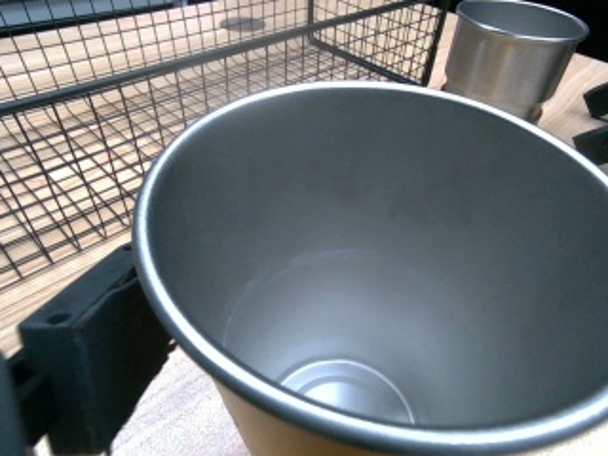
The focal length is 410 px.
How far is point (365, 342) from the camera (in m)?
0.130
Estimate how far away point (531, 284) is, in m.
0.090
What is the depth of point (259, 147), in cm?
8.8
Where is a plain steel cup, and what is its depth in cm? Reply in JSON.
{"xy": [517, 38], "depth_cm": 22.6}
